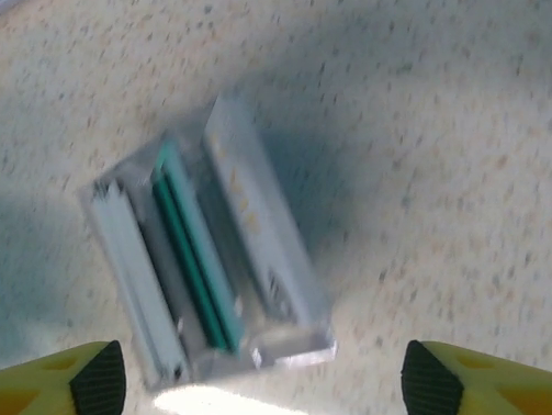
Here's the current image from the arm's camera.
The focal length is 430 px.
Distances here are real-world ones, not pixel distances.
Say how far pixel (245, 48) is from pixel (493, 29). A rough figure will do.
About 12 cm.

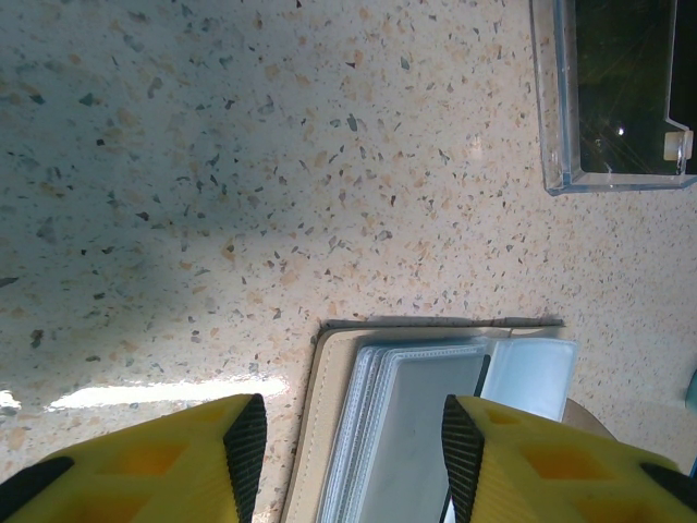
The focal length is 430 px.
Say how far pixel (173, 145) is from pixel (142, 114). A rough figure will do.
About 1 cm.

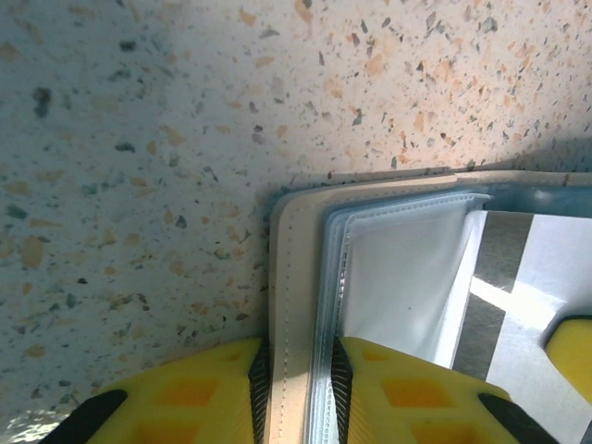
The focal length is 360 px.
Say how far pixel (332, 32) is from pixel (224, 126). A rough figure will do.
About 3 cm.

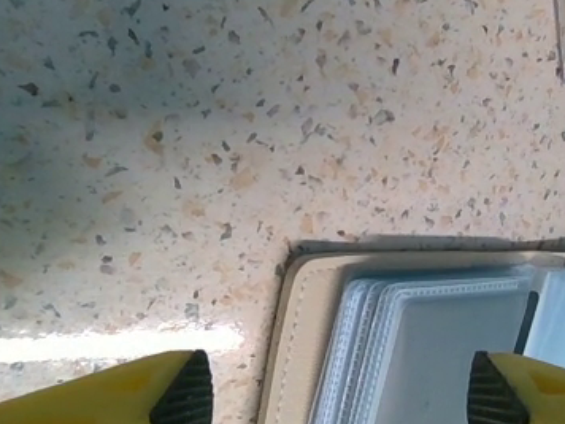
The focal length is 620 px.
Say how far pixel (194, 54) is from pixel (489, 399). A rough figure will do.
About 8 cm.

